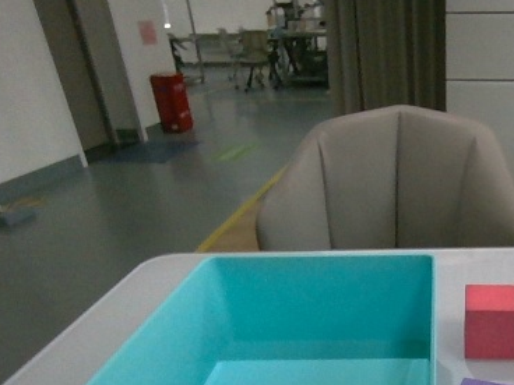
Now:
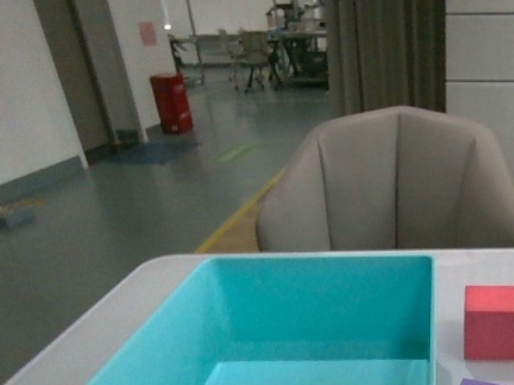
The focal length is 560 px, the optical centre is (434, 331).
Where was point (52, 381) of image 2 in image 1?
[52, 380]
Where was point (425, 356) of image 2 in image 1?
[425, 355]
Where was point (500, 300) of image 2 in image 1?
[501, 299]
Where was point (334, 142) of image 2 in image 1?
[334, 141]
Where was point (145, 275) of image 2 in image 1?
[145, 274]
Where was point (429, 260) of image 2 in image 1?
[430, 259]
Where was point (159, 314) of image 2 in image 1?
[159, 313]
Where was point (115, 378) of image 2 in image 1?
[115, 377]
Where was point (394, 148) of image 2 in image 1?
[394, 147]
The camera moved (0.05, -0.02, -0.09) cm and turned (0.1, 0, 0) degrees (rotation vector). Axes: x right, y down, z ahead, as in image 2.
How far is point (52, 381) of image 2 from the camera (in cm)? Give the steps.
Match in image 1: (52, 380)
Lens distortion: too large to triangulate
Depth ≈ 56.3 cm
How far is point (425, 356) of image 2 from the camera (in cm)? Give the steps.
Match in image 1: (425, 355)
Lens distortion: small
With the camera's turn undone = (425, 355) rotated by (-0.1, 0, 0) degrees = (425, 356)
Parallax in x = 425 - 425 = 0 px, too small to triangulate
Depth ≈ 58.5 cm
